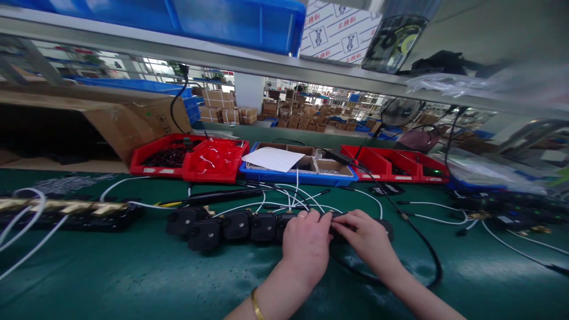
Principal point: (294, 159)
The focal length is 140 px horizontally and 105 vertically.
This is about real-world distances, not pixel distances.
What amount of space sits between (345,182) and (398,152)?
0.460m

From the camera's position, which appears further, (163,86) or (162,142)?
(163,86)

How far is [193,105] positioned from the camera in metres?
0.936

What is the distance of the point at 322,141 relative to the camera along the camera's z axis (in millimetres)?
968

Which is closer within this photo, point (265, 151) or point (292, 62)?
point (292, 62)

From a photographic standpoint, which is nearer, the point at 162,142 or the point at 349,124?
the point at 162,142

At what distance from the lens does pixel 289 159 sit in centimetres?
54.4

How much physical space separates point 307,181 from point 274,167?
0.139m

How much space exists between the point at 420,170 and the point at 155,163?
3.485ft

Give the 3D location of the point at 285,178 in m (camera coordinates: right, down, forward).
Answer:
(-0.036, 0.096, 0.535)

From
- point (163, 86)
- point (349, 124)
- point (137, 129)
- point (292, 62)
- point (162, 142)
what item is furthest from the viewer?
point (349, 124)

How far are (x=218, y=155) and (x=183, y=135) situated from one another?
0.251 metres

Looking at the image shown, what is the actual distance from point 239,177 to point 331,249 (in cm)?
39.6

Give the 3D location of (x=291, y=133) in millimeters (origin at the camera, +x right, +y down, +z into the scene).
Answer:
(-28, -280, 1125)

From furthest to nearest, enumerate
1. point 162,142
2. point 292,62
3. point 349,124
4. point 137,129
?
point 349,124 > point 162,142 > point 137,129 > point 292,62

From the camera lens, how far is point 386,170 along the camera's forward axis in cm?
60.9

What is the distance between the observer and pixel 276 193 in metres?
0.472

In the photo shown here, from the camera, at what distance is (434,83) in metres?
0.324

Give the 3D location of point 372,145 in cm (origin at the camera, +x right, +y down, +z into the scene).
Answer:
(86.6, -21.8, 154.0)

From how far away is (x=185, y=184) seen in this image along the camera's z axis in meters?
0.460

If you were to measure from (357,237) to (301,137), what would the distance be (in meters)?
0.880

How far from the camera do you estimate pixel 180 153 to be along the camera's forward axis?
51.2 centimetres

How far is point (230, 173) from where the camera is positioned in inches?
18.09
